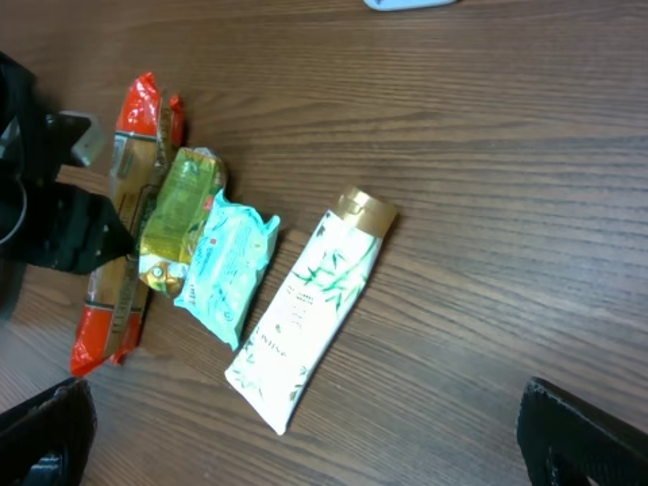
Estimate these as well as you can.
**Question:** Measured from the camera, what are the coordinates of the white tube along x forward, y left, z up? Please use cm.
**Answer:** (36.4, 2.8, -10.8)

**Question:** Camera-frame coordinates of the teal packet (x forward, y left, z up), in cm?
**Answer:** (40.3, 6.4, -0.9)

